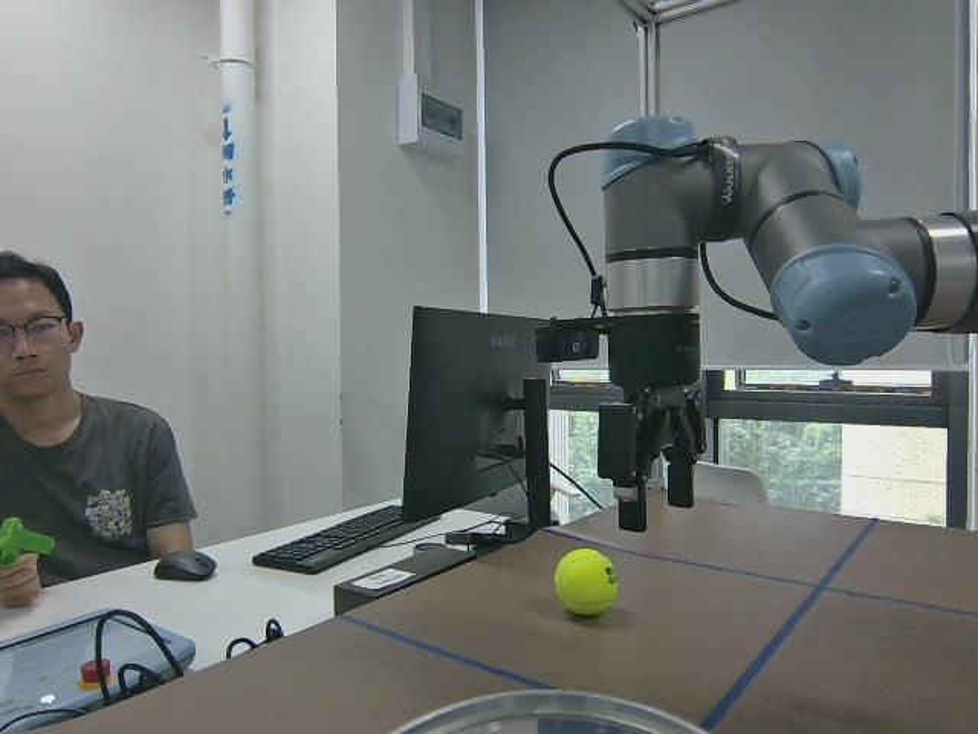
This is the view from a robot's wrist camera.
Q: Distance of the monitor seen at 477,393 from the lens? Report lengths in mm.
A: 1184
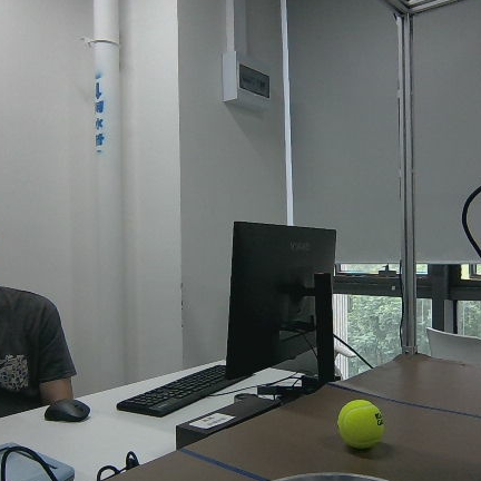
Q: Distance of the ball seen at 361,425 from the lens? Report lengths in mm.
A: 727
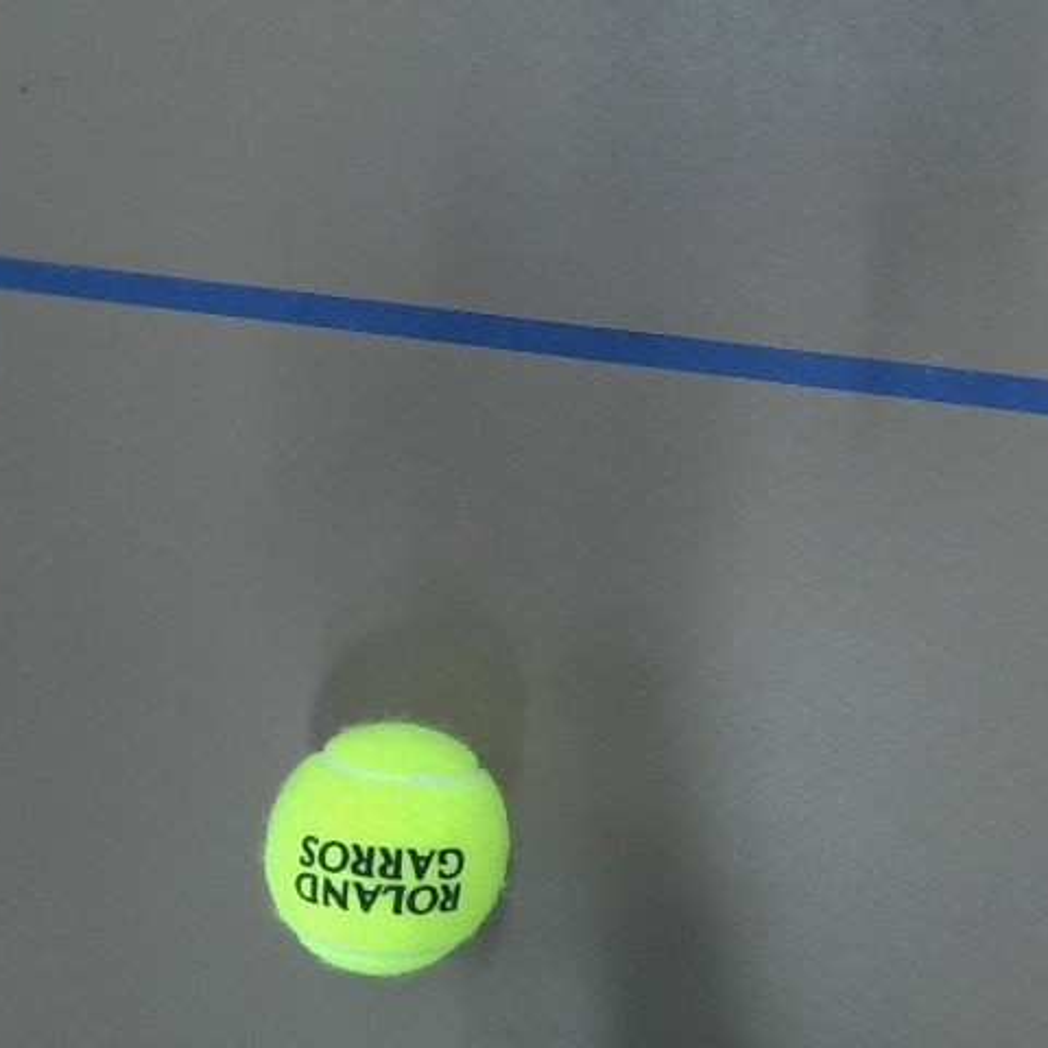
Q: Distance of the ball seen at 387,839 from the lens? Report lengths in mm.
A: 264
